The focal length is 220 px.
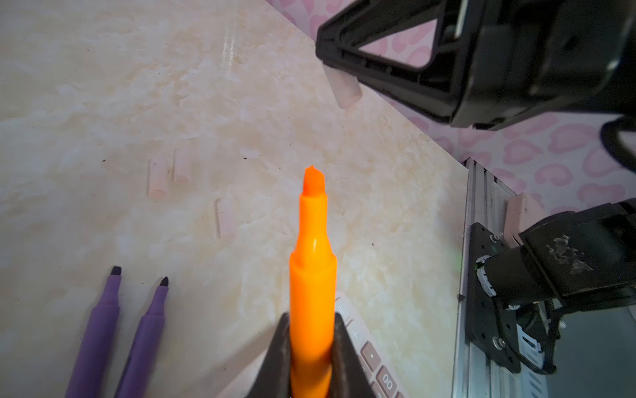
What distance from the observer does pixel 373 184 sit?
1.129 ft

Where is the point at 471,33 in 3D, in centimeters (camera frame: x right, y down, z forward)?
(5.8, -5.6, 8.0)

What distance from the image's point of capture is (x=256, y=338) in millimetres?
184

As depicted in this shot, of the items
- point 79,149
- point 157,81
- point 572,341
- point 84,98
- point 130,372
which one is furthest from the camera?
point 572,341

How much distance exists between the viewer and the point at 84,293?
0.157 meters

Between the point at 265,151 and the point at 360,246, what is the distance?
166 millimetres

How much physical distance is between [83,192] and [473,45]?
276 mm

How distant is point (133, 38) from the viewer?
30.1 centimetres

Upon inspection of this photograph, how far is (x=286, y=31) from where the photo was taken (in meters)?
0.492

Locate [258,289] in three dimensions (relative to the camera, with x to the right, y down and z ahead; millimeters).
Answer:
(-46, 77, 203)

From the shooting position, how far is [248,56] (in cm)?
38.5

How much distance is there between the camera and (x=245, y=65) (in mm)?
369

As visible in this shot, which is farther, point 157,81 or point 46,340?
point 157,81

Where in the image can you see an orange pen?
(312, 275)

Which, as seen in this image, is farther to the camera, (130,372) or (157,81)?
(157,81)

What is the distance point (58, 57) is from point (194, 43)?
16.3cm

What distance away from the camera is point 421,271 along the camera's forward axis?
29.2cm

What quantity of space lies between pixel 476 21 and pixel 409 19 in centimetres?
5.2
